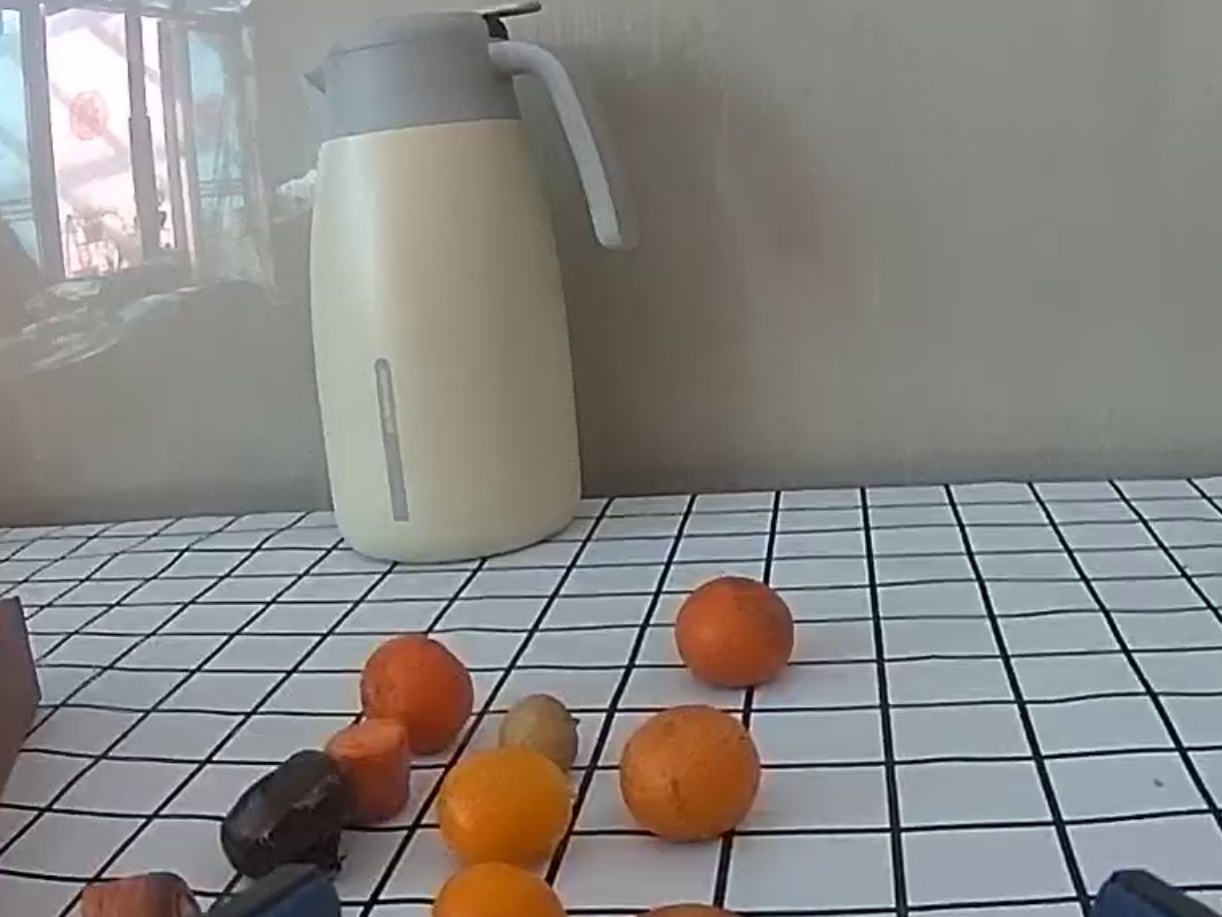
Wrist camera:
Sorting objects by depth in ascending order, with depth measured from the camera, which comes last, the dark wrinkled fruit at column 293, row 813 or the cream thermos jug?

the cream thermos jug

When swapping the cream thermos jug and the round orange fruit at column 693, row 764, which object travels toward the right of the frame: the cream thermos jug or the round orange fruit at column 693, row 764?

the cream thermos jug

To bring the camera into contact with one of the round orange fruit at column 693, row 764 or the cream thermos jug, which needs less travel?

the round orange fruit

From the camera's view, which side of the cream thermos jug should you push, left or right, to slide it away from the round orange fruit at column 693, row 764?

right

